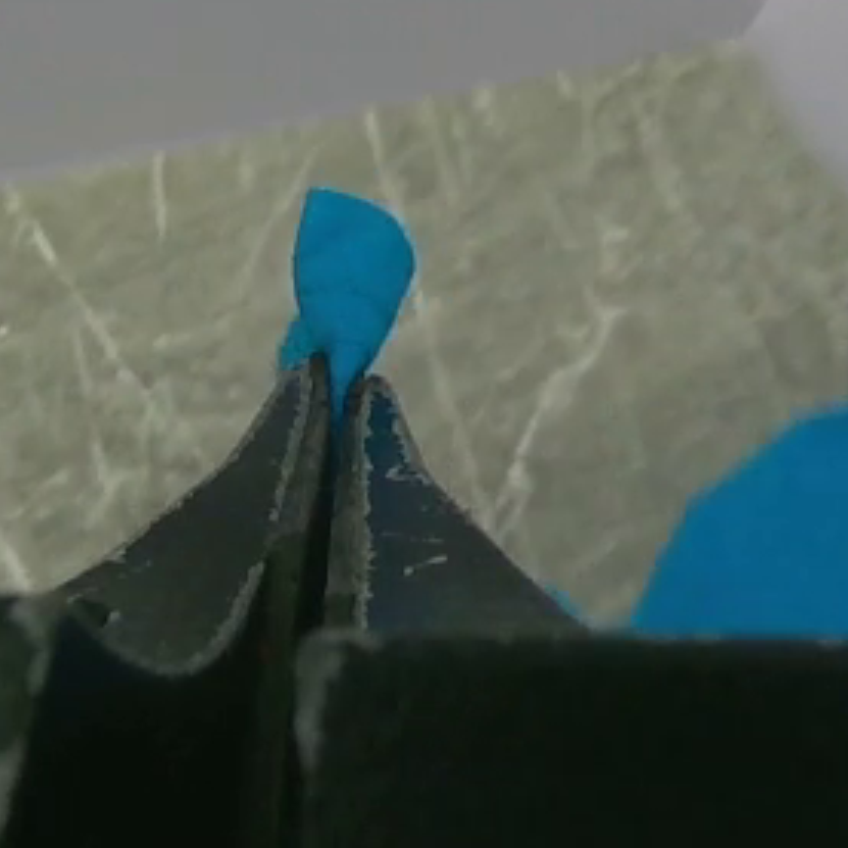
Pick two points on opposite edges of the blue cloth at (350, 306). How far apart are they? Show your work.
True span: about 1.3 cm
Edges: (294, 292), (395, 317)
Span in the image = sqrt((395 - 294)^2 + (317 - 292)^2) = 104 px
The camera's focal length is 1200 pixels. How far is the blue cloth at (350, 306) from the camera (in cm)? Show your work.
Depth = focal length * true span / span in the image = 1200 * 1.3 / 104 = 15.0 cm
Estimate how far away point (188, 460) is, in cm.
62.0
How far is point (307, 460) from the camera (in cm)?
11.1
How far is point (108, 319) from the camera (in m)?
0.656
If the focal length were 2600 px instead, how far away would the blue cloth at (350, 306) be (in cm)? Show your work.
Depth = focal length * true span / span in the image = 2600 * 1.3 / 104 = 32.5 cm
